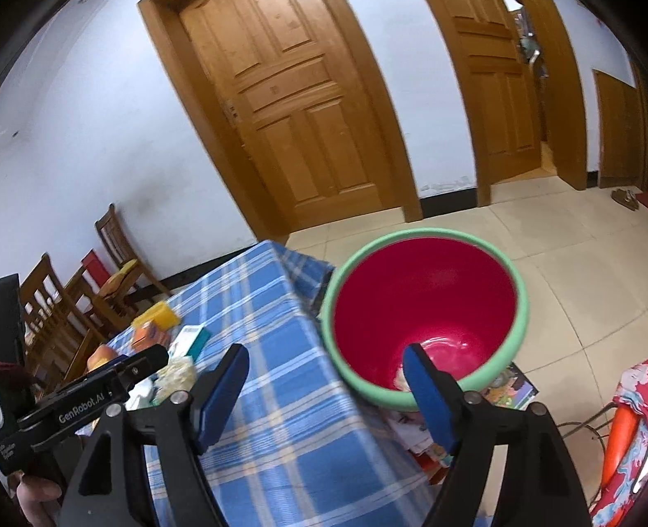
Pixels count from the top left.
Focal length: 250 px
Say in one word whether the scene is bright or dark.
Bright

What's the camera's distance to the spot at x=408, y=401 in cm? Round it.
Looks like 19 cm.

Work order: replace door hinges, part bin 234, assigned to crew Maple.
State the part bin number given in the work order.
The part bin number is 234.

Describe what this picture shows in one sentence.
A black gripper is over a table with a blue checked cloth, a large tub that is red inside with a green rim, and a few small items, in a tiled room with wooden doors and chairs.

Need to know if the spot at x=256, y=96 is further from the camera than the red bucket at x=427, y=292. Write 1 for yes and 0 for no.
1

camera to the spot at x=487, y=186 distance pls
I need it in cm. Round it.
115 cm, roughly.

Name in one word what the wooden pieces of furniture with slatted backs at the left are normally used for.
Sitting

